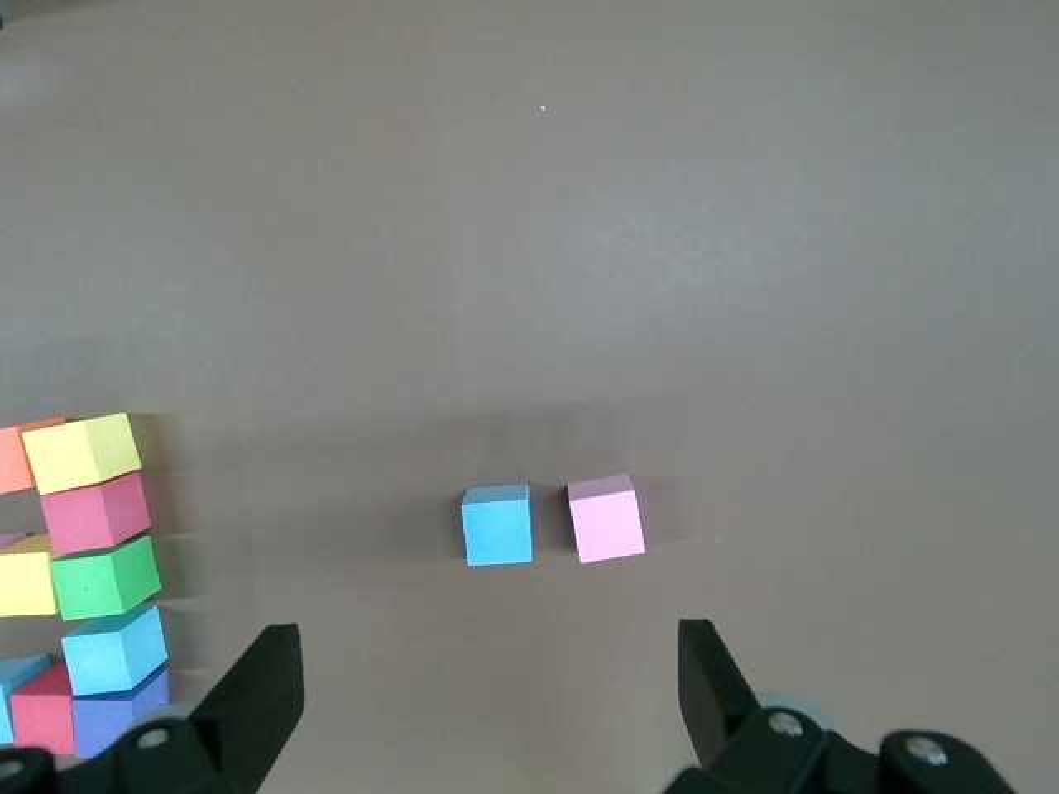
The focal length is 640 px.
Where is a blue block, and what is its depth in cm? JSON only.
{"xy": [498, 536], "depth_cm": 59.0}
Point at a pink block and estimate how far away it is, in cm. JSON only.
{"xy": [96, 516], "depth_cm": 59.4}
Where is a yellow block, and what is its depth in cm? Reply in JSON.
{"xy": [83, 454], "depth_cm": 58.6}
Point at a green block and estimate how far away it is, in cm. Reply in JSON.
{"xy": [96, 583], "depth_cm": 60.3}
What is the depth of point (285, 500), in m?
0.653
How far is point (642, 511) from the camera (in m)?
0.640
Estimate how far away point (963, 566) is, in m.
0.633
